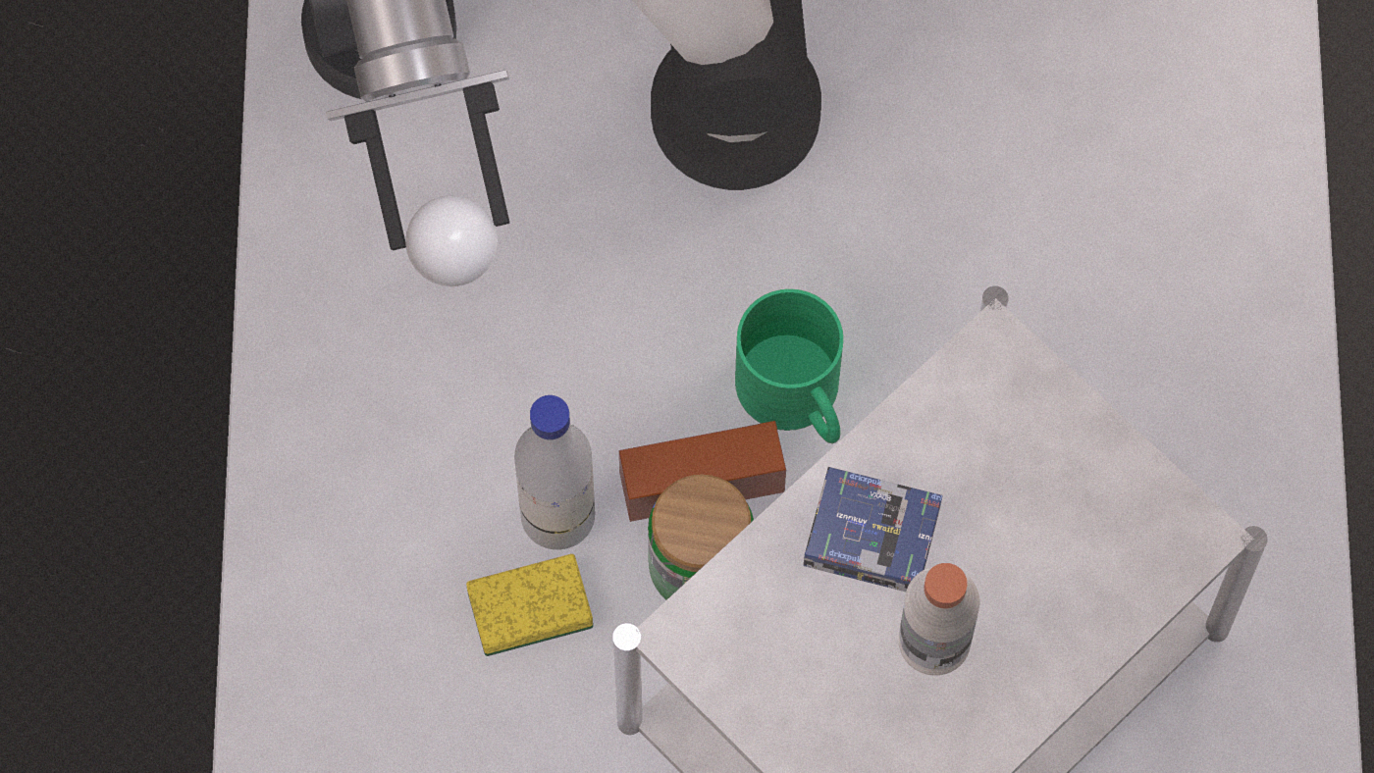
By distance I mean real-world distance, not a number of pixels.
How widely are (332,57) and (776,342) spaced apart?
443 mm

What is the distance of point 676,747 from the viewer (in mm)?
3181

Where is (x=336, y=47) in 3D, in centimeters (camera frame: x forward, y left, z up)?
(330.9, 28.7, 27.7)

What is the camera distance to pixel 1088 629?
299.4 cm

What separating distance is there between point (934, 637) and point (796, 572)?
154mm

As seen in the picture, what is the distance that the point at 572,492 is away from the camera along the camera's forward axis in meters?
3.137

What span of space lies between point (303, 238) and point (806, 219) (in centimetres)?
41.6

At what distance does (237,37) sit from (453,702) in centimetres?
120.8

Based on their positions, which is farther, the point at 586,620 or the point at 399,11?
the point at 586,620

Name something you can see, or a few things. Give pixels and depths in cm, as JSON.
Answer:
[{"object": "ball", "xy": [450, 240], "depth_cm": 292.1}]

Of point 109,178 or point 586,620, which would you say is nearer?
point 586,620

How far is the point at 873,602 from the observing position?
300.1cm

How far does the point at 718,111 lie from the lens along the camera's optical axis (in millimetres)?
3243

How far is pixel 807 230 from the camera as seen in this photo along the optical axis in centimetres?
335.3

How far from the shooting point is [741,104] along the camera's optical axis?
127.33 inches

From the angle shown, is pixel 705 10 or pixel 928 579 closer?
pixel 928 579

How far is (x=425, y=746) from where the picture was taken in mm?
3194

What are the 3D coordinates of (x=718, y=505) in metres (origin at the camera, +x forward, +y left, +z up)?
(3.149, -0.025, -0.093)
